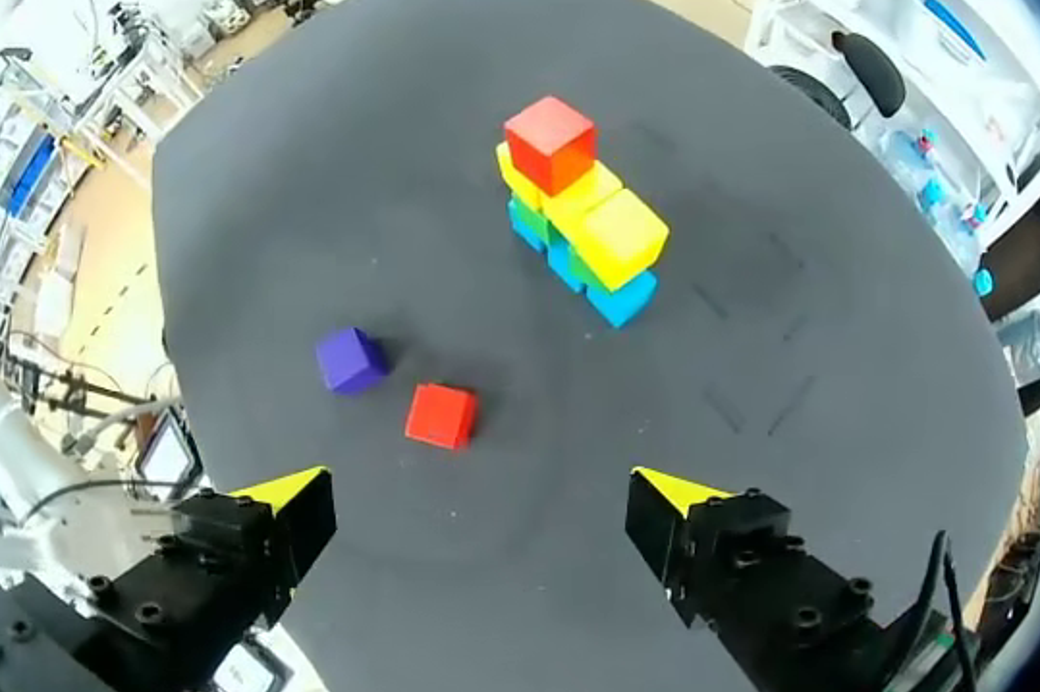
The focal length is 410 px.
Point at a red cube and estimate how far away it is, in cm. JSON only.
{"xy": [440, 411], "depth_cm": 21.8}
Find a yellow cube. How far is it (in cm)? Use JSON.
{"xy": [622, 234], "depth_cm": 16.9}
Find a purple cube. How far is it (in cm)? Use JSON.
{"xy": [352, 359], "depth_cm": 23.6}
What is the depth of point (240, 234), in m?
0.330
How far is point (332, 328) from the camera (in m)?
0.279
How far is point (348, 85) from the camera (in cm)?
37.5
